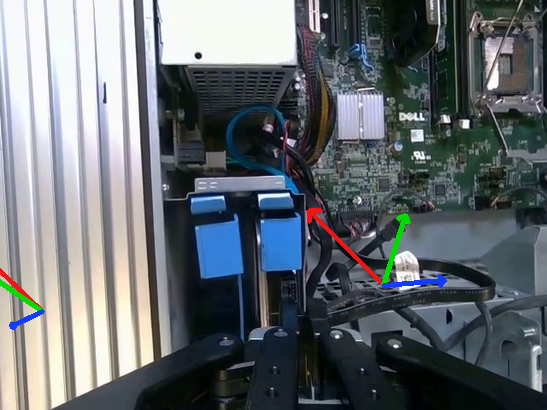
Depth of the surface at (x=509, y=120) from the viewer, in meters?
Approximately 0.333 m.
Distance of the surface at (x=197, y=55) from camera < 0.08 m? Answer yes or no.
No
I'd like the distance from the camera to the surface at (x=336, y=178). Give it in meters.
About 0.309 m from the camera.
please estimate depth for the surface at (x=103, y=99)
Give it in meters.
Its depth is about 0.301 m.
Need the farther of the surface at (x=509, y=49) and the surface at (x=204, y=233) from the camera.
My answer is the surface at (x=509, y=49).
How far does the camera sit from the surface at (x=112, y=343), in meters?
0.308 m or so.
